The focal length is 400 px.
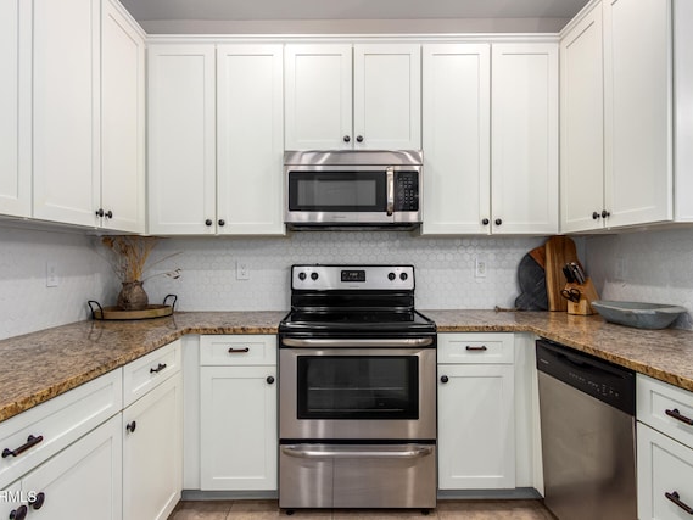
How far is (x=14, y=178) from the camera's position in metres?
1.27

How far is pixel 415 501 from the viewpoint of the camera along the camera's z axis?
1939 mm

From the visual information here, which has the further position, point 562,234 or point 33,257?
point 562,234

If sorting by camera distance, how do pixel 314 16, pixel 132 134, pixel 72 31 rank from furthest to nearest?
1. pixel 314 16
2. pixel 132 134
3. pixel 72 31

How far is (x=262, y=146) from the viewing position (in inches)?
89.2

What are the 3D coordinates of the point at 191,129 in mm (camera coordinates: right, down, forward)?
(-876, -737, 2257)

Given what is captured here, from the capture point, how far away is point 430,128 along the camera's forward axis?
2.28m

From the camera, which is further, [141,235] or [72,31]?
[141,235]

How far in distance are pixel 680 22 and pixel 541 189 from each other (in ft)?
3.09

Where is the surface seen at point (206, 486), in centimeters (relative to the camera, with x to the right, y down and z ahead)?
(-69, 112, 198)

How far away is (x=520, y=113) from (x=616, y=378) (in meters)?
1.54

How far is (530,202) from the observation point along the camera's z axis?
231 centimetres

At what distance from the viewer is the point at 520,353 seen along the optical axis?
6.66 ft

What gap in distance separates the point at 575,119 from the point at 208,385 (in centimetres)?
235

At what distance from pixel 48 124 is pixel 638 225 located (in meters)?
2.38

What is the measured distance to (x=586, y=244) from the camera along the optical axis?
2613 millimetres

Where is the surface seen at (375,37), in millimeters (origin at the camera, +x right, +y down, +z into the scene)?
(163, -1252, 2259)

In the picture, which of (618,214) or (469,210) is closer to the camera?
(618,214)

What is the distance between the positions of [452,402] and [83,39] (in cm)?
232

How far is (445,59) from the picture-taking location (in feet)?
7.45

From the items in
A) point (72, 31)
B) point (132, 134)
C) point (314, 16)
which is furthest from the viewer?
point (314, 16)

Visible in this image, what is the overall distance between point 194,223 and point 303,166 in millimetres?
704

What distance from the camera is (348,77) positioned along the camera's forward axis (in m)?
2.26
